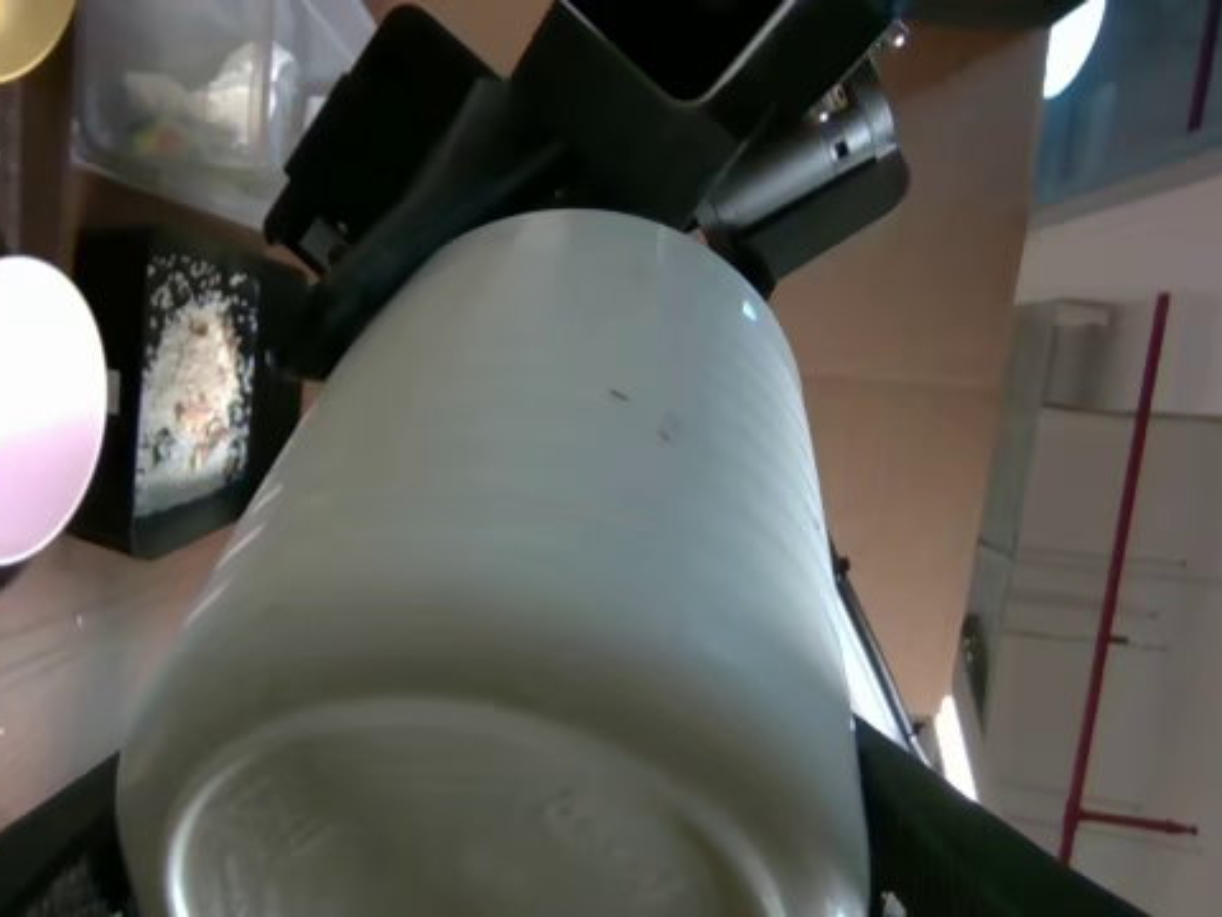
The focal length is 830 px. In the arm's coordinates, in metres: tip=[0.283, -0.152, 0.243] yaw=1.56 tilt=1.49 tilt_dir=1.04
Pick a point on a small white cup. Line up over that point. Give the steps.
Small white cup: at (520, 510)
Where the gripper would land: left of the picture
Gap right in the picture ≈ 0.009 m
Gap up in the picture ≈ 0.040 m
Picture right, in the arm's axes = (cos(yaw), sin(yaw)) = (cos(1.56), sin(1.56)) = (0.011, 1.000)
Picture up, in the arm's axes = (-sin(yaw), cos(yaw)) = (-1.000, 0.011)
Move = gap right × picture right + gap up × picture up = 0.009 × (0.011, 1.000) + 0.040 × (-1.000, 0.011) = (-0.040, 0.009) m
Target = tip + move = (0.283, -0.152) + (-0.040, 0.009) = (0.243, -0.143) m
Distance to move = √((-0.040)² + 0.009²) = 0.041 m
Lined up before moving (within 0.02 m)? 0.041 ≥ 0.02, so no
